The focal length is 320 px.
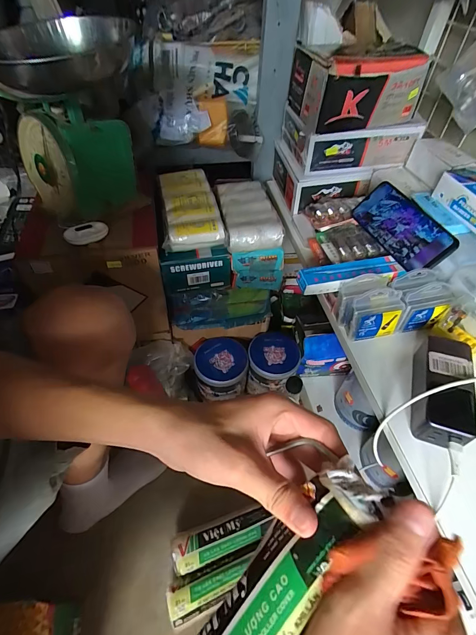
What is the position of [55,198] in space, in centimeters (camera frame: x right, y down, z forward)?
(-30.3, -19.7, 53.8)

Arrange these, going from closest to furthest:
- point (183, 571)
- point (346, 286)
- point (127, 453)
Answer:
1. point (346, 286)
2. point (183, 571)
3. point (127, 453)

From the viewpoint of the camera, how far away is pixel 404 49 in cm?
55.9

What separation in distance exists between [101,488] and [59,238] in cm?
47.7

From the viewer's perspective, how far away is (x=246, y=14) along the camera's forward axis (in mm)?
820

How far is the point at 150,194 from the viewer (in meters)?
0.602

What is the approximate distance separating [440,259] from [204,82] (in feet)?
1.807

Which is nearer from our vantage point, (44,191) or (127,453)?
(44,191)

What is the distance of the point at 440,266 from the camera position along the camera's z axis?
0.479 m

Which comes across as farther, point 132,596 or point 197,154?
point 197,154

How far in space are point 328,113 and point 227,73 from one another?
0.266 metres

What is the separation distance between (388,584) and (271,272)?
0.480 meters

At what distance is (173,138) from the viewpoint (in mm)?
678

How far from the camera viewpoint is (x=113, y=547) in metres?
0.598

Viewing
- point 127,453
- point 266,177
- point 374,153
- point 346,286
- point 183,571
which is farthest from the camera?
point 266,177

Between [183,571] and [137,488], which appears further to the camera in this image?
[137,488]

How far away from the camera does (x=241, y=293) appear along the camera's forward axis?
0.642 m

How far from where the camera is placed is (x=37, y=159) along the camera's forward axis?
0.486m

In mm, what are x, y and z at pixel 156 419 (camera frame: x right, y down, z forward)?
(-59, 74, 236)

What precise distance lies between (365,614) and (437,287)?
422mm

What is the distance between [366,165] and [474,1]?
283mm

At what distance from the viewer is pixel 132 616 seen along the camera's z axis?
1.782 ft

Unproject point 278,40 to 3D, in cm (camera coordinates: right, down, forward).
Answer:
(7.6, -51.8, 60.7)
